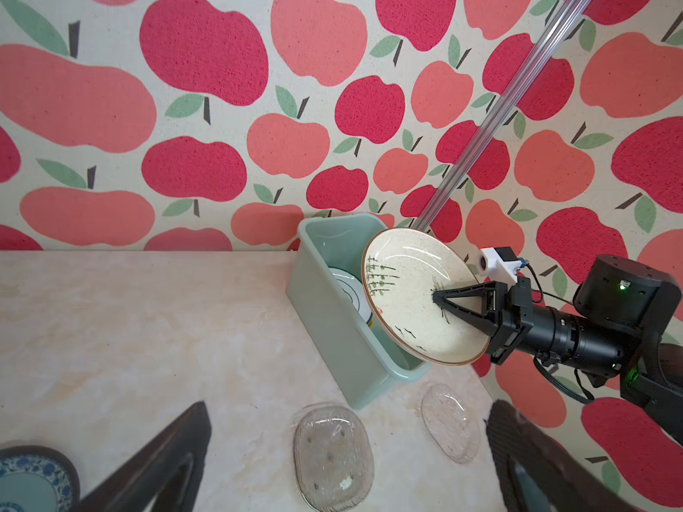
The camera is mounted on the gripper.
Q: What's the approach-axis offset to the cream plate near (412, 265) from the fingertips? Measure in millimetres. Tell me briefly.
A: 284mm or so.
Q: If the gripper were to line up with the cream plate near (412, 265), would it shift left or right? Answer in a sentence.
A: I'm going with right.
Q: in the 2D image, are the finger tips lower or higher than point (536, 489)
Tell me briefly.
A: The finger tips are higher in the 2D image.
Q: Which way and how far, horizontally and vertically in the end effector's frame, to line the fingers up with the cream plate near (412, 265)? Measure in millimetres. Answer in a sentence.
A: Move the gripper 90mm to the right and 107mm down.
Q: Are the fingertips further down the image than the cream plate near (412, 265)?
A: Yes.
